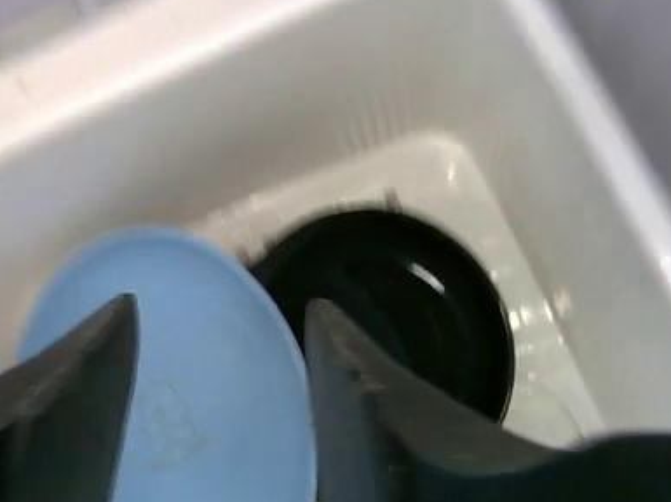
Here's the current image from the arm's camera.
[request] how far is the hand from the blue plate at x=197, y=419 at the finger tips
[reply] 211 millimeters away.
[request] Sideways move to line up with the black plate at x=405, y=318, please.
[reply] 82 millimeters right to line up with the black plate at x=405, y=318.
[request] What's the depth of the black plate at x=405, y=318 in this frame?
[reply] Approximately 337 millimeters.
